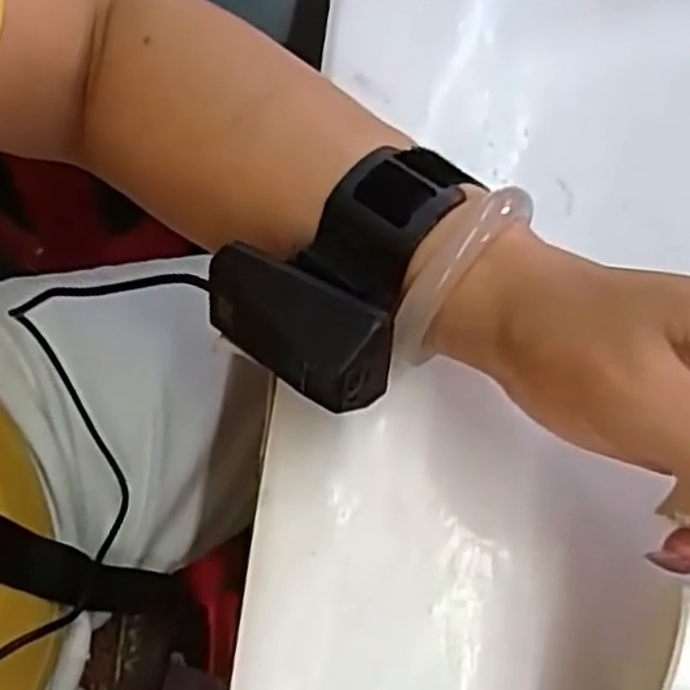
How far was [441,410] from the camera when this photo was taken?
1.036 ft

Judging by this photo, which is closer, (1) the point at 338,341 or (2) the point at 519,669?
(1) the point at 338,341

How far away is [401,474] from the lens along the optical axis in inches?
12.37

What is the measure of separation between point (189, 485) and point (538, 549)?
10.22 inches

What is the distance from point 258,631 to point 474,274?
142 mm

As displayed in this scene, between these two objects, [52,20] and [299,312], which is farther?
[52,20]

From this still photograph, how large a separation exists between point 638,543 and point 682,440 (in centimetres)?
9.9

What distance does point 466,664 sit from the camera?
29.7 cm

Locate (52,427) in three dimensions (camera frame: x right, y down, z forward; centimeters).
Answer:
(-15.8, 4.4, 45.9)

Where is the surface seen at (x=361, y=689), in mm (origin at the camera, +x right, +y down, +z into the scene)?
(5, 114, 292)

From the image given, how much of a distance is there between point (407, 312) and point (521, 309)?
0.046 metres

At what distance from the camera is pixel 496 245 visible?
0.272 m

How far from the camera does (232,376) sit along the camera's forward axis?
0.521 meters

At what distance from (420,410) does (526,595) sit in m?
0.073

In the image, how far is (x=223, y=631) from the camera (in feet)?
2.907

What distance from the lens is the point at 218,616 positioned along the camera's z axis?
2.896 feet

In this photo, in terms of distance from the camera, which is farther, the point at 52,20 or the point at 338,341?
the point at 52,20

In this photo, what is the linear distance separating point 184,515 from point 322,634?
23.5 centimetres

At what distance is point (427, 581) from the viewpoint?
305 millimetres

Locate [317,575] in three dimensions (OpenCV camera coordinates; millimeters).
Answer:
(-10, 81, 307)

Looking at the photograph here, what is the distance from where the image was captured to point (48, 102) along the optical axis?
0.324 meters
